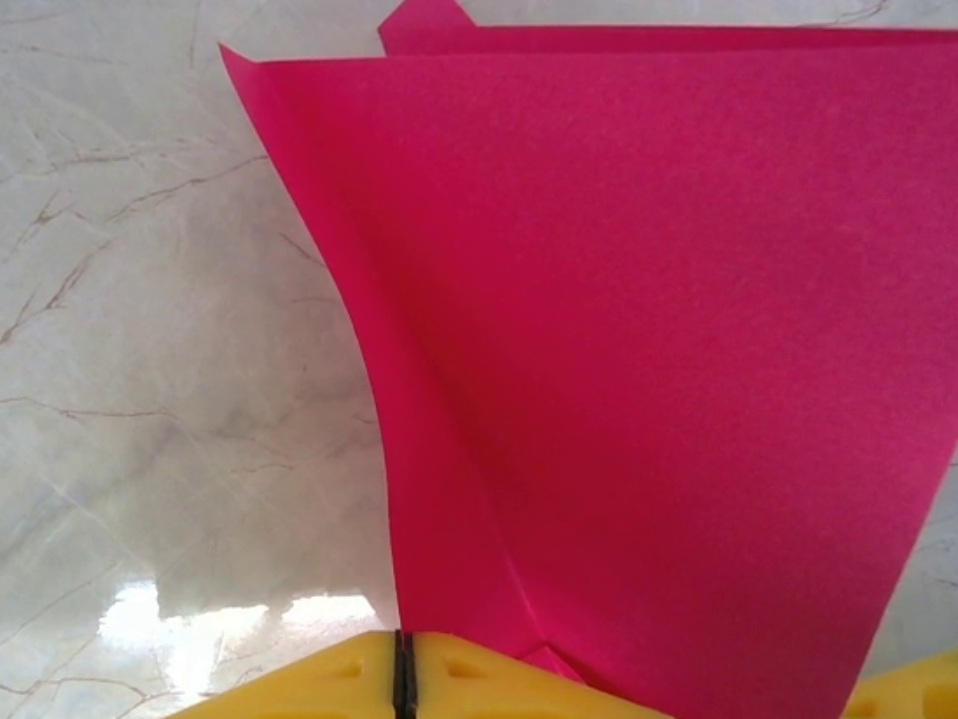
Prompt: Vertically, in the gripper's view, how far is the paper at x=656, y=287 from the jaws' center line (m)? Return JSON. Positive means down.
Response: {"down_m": -0.040}

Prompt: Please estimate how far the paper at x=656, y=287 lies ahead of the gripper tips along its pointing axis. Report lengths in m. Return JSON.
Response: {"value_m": 0.044}

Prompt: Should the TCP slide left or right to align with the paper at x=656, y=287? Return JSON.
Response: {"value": "right"}

